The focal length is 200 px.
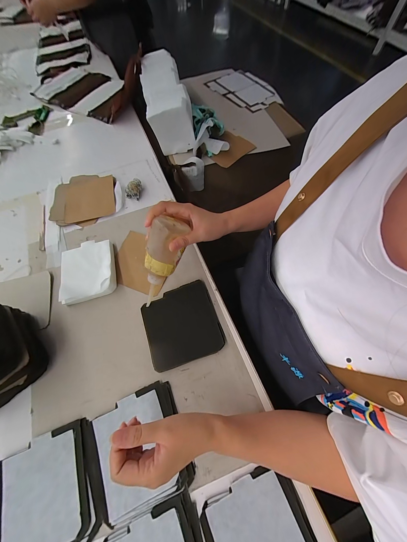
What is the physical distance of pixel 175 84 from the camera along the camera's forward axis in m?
0.566

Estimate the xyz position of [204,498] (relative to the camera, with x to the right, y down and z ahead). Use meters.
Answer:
(0.002, 0.321, 0.288)

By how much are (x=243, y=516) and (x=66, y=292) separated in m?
0.454

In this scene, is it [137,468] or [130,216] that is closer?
[137,468]

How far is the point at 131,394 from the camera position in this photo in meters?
0.346

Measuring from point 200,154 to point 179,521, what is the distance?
0.773 meters

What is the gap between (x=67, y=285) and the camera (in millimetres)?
412

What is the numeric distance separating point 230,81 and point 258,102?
7.31 inches

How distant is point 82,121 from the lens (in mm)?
713

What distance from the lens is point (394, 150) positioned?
178 mm

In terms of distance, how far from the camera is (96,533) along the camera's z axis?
0.279 m

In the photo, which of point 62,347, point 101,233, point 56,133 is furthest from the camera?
point 56,133

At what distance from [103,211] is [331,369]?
54.8 cm

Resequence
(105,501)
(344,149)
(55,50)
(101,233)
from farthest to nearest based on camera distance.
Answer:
(55,50) > (101,233) > (105,501) > (344,149)

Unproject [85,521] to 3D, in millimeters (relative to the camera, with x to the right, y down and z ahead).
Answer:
(-164, 348, 283)

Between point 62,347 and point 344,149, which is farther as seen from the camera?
point 62,347

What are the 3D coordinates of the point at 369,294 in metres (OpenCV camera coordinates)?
(0.156, 0.022, 0.191)

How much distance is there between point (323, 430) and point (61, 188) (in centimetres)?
74.6

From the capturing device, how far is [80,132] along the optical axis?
2.189 feet

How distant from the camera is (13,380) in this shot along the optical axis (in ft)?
1.040

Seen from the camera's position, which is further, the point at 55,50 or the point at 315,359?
the point at 55,50

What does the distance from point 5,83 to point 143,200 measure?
85.0 cm

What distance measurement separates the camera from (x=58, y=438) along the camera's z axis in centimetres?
32.2
